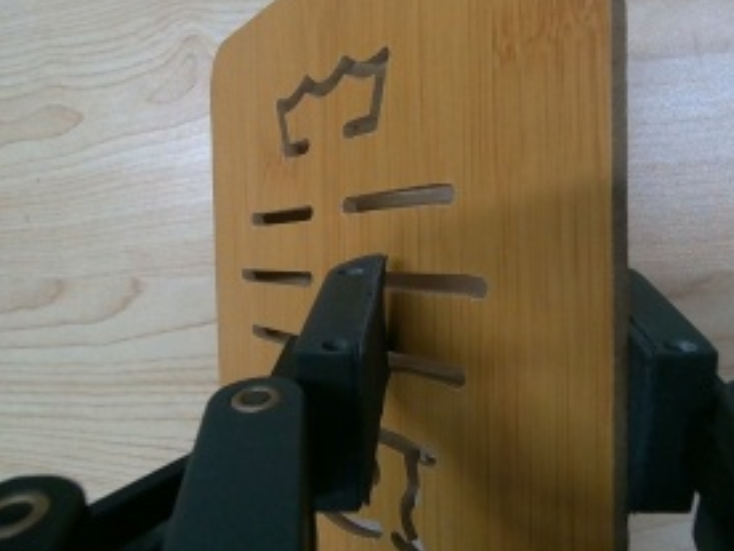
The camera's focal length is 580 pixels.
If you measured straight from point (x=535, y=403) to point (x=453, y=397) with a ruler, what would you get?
15 mm
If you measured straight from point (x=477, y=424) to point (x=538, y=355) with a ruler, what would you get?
15 mm
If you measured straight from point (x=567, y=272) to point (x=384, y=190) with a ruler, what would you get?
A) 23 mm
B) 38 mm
B
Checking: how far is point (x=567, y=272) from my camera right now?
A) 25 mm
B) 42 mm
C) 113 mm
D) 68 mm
D
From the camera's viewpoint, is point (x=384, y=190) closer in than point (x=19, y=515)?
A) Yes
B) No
B
